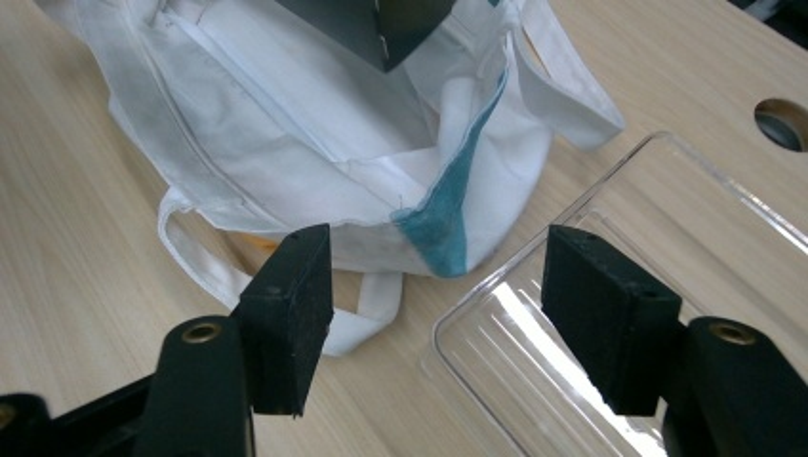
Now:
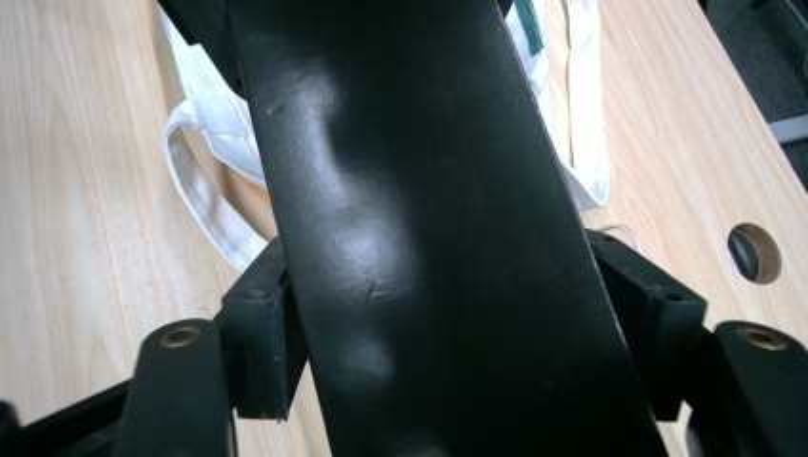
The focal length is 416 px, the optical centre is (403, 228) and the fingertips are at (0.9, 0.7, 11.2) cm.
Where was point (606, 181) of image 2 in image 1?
[614, 109]
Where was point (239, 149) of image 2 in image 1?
[239, 215]
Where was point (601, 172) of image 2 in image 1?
[604, 103]
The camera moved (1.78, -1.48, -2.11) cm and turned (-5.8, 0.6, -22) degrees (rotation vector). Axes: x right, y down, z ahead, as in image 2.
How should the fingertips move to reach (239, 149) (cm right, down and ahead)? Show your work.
In image 1: (239, 215)
Lens distortion: small
Corrected for the turn = (239, 215) rotated by (5.8, -0.6, 22) degrees = (257, 111)
Disparity in y = 111 − 149 = -38 px
Pixels from centre = 111 − 228 = -117 px
Depth = (focal length × move down − pixels from centre × move ahead) / disparity = (416 × (-1.48) − (-117) × (-2.11)) / (-38) = (-615.68 − 246.87) / (-38) = -862.55 / (-38) = 22.7 cm
Right of the camera = (x − centre x) × depth / focal length = (239 − 403) × 22.7 / 416 = -8.9 cm
Down from the camera = (y − centre y) × depth / focal length = (149 − 228) × 22.7 / 416 = -4.3 cm
Offset = (right, down, depth) − fingertips = (-8.9, -4.3, 22.7) − (0.9, 0.7, 11.2) = (-9.8, -5.0, 11.5) cm
Is that point where the fingertips would close? no
